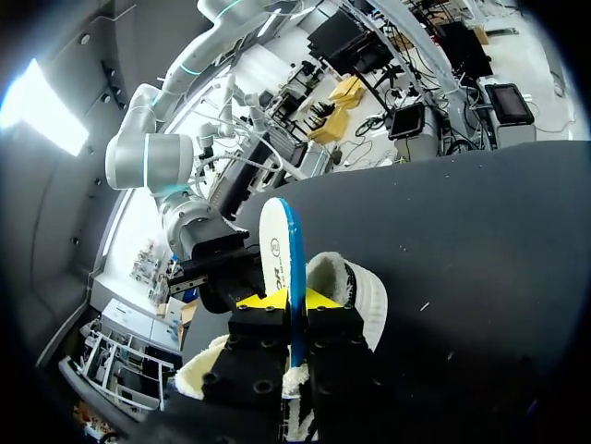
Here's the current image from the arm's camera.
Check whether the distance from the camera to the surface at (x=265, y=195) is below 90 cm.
Yes
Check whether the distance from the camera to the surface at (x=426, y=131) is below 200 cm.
Yes
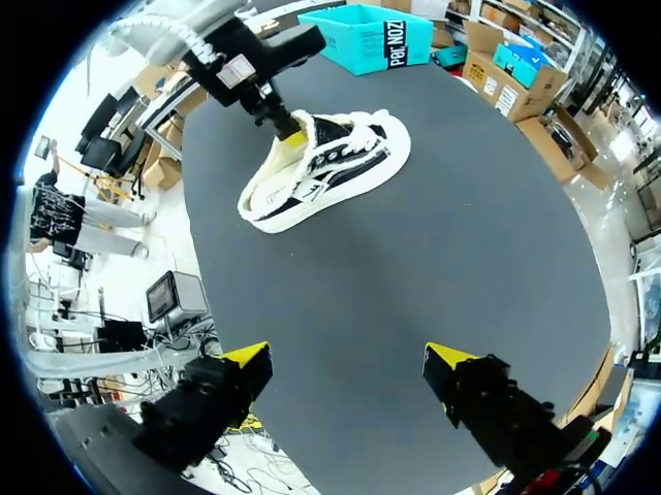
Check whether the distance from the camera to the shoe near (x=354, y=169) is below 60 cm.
Yes
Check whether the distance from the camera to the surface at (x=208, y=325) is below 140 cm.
Yes
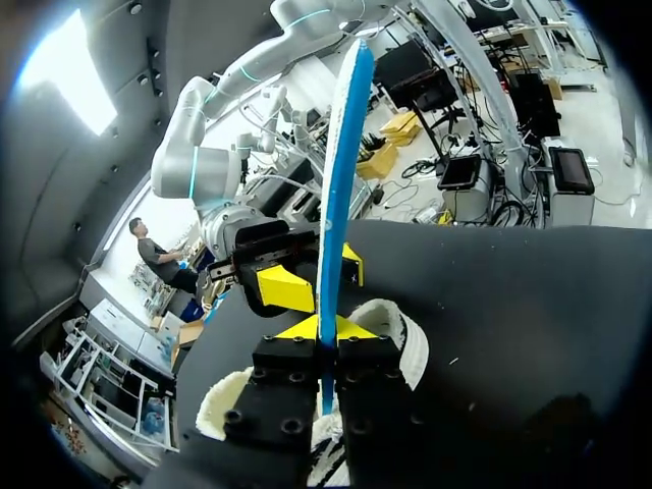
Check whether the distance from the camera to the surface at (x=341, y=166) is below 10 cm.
Yes
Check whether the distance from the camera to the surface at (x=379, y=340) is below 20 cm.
Yes
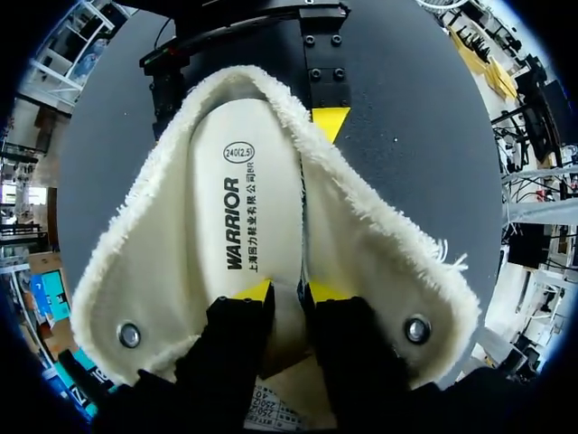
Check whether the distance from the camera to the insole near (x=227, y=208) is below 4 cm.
No
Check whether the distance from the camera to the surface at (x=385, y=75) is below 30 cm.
Yes
